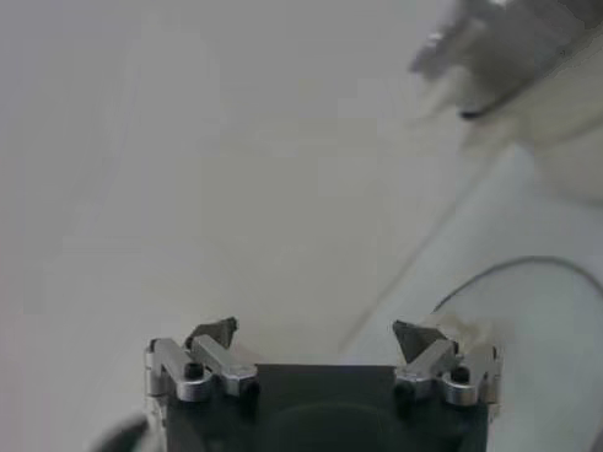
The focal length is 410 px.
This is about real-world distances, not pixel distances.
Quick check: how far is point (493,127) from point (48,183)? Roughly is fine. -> 0.69 m.
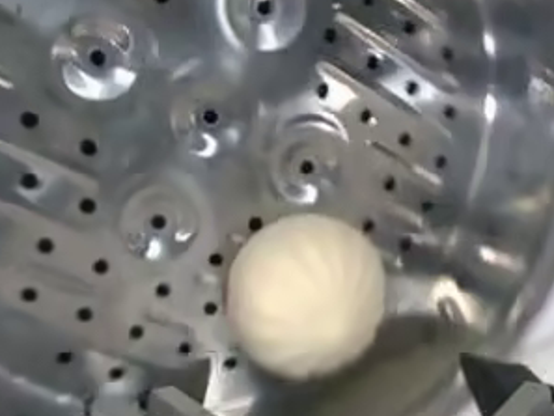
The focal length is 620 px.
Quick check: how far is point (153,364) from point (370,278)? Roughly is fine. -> 0.11 m.
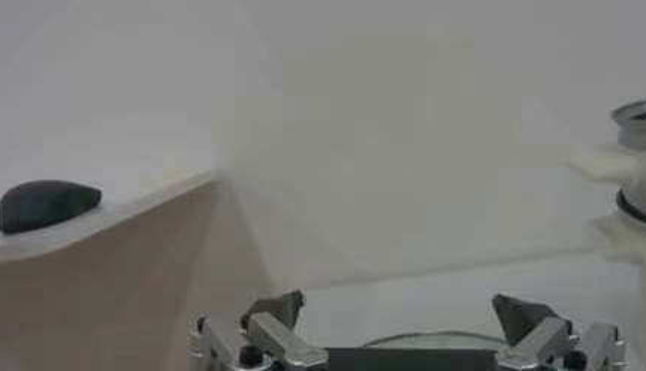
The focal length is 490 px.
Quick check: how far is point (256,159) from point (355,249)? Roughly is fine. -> 0.20 m.
